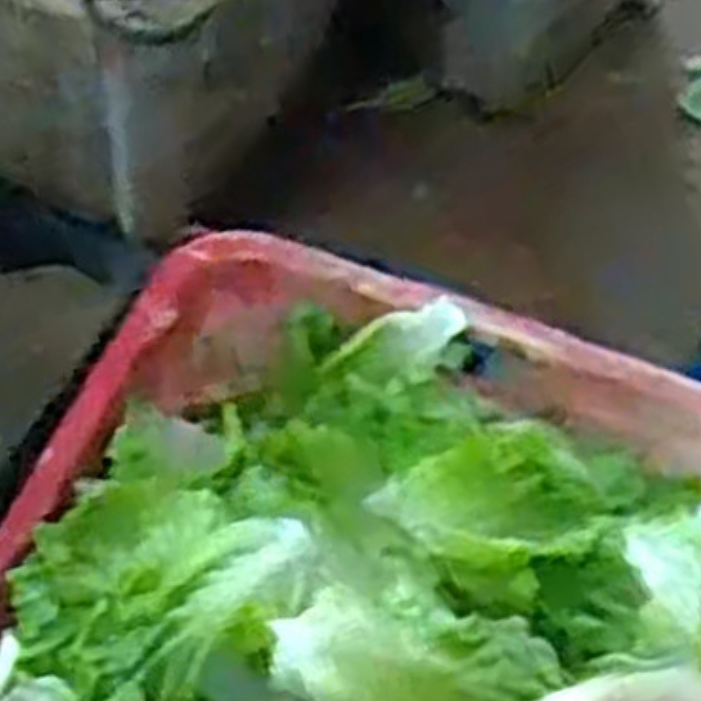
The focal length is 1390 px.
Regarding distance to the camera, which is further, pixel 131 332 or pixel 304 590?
pixel 131 332

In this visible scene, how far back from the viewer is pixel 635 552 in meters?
0.95

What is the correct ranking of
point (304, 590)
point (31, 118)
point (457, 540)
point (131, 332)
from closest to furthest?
point (304, 590)
point (457, 540)
point (131, 332)
point (31, 118)

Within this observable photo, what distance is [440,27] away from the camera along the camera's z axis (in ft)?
6.29

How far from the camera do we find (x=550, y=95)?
6.319 ft

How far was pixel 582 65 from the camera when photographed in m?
1.91

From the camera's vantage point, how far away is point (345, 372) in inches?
39.75

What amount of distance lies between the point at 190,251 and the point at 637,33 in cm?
102.6

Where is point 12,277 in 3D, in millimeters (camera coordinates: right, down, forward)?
(-370, -80, 1517)

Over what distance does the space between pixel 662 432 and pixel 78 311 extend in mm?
700

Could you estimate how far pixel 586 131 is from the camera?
1905mm

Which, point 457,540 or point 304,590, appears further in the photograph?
point 457,540

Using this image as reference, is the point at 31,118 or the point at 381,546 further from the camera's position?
the point at 31,118

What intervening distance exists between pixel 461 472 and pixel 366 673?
0.23 meters

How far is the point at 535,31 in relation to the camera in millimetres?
1895

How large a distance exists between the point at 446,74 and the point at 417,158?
113mm

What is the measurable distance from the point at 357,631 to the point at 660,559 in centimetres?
26.7

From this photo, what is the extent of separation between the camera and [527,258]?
76.26 inches

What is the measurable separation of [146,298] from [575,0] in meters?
1.05

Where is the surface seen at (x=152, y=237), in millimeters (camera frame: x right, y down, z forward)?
(-210, -119, 1486)

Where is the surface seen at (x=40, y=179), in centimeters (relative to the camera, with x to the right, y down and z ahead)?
(-32.2, -17.8, 145.5)

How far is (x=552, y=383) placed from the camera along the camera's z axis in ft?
3.49

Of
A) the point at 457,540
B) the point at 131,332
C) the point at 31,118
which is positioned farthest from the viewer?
the point at 31,118
